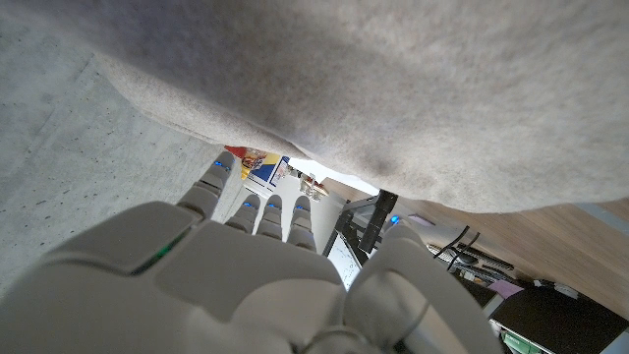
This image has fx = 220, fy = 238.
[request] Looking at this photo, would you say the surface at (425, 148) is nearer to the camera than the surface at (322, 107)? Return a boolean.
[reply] false
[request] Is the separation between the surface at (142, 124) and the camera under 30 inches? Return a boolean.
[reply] true
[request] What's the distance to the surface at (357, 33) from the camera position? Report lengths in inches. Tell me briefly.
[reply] It's about 2.6 inches away.
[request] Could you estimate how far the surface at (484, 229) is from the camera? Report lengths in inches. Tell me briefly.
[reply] I'd estimate 19.1 inches.
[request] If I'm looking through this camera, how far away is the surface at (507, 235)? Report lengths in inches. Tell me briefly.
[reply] It's about 17.7 inches away.
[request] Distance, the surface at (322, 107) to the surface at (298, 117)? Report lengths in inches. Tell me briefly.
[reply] 0.5 inches
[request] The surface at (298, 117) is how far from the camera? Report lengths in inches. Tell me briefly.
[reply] About 4.3 inches.
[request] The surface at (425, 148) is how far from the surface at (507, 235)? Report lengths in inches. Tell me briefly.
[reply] The distance is about 18.4 inches.
